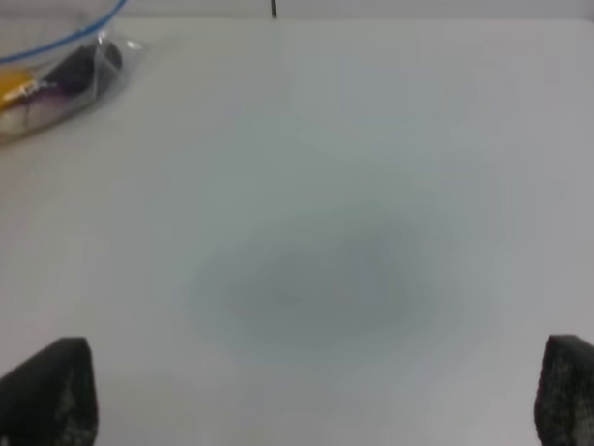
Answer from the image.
Along the camera's viewing axis, the bag located at (x=54, y=66) is 48.0 centimetres out.
Taking the point at (x=294, y=223) as the reference, the point at (x=144, y=35) is farther away by 17.8 centimetres.
Comparing the point at (x=406, y=300) and the point at (x=511, y=168), the smaller distance from the camera belongs to the point at (x=406, y=300).
The point at (x=339, y=95) lies at roughly 48.3 centimetres from the camera.
The camera is separated from the point at (x=486, y=133) by 43.9 centimetres.
Relative to the camera, the point at (x=305, y=333) sits at a depth of 32.0 centimetres.
The vector from the bag located at (x=54, y=66) to the point at (x=486, y=133) has a length of 34.6 centimetres.
